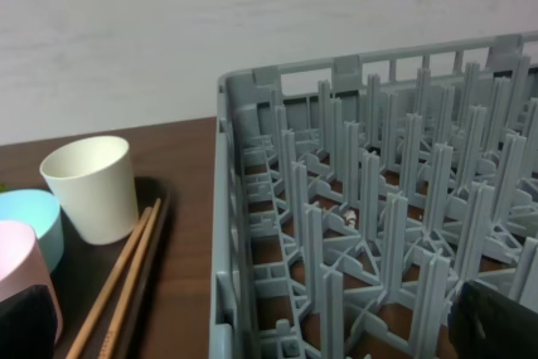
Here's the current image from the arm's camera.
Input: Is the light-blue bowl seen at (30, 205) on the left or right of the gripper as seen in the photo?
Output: left
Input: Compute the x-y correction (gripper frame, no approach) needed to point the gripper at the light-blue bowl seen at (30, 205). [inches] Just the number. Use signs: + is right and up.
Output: -8.2, -4.7
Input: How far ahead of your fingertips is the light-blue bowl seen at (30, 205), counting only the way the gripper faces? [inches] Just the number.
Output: 10.4
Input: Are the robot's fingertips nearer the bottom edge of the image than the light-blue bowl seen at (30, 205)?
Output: yes
